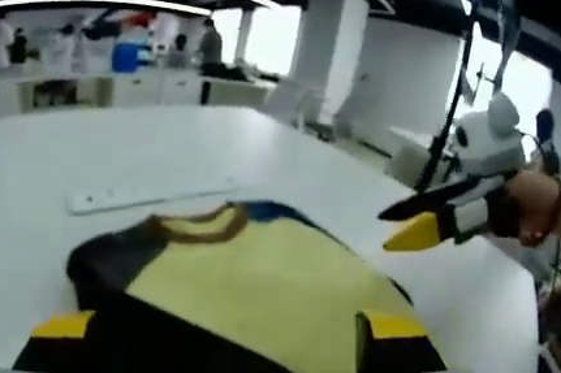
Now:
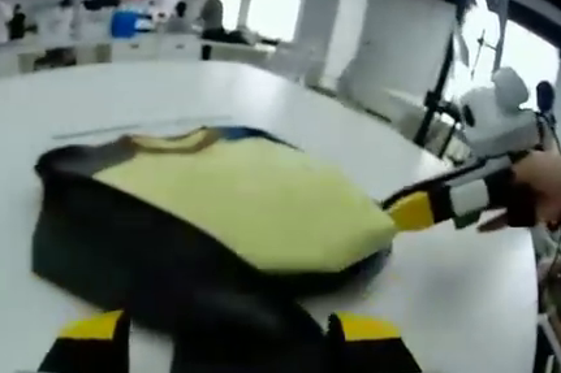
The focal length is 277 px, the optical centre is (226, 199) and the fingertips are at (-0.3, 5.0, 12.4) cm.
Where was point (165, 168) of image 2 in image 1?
[206, 266]
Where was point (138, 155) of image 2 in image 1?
[170, 245]
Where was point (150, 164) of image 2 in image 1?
[185, 260]
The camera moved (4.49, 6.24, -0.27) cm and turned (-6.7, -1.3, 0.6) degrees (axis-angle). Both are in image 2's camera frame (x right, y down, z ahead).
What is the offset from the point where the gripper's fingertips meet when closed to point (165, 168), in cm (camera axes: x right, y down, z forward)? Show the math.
Match in image 1: (206, 266)
Lens distortion: small
Without the rotation = (206, 266) rotated by (6.7, 1.3, -0.6) degrees = (213, 233)
Parallax in y = 233 - 168 = 65 px
Pixels from centre = 233 - 199 = 34 px
Depth = (focal length × move down - pixels from centre × move ahead) / parallax = (277 × 6.24 - 34 × (-0.27)) / 65 = (1728.48 - (-9.18)) / 65 = 1737.66 / 65 = 26.7 cm
Right of the camera = (x - centre x) × depth / focal length = (165 - 226) × 26.7 / 277 = -5.9 cm
Down from the camera = (y - centre y) × depth / focal length = (168 - 199) × 26.7 / 277 = -3.0 cm
Offset = (right, down, depth) - fingertips = (-5.9, -3.0, 26.7) - (-0.3, 5.0, 12.4) = (-5.6, -8.0, 14.3) cm
If I closed now, would that point be between the fingertips? no
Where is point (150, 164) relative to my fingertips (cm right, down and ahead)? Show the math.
Match in image 1: (185, 260)
Lens distortion: small
Without the rotation = (185, 260) rotated by (6.7, 1.3, -0.6) degrees = (193, 227)
Parallax in y = 227 - 164 = 63 px
Pixels from centre = 227 - 199 = 28 px
Depth = (focal length × move down - pixels from centre × move ahead) / parallax = (277 × 6.24 - 28 × (-0.27)) / 63 = (1728.48 - (-7.56)) / 63 = 1736.04 / 63 = 27.6 cm
Right of the camera ≈ -7.8 cm
Down from the camera ≈ -3.6 cm
Offset = (right, down, depth) - fingertips = (-7.8, -3.6, 27.6) - (-0.3, 5.0, 12.4) = (-7.5, -8.6, 15.2) cm
If I closed now, would that point be between the fingertips? no
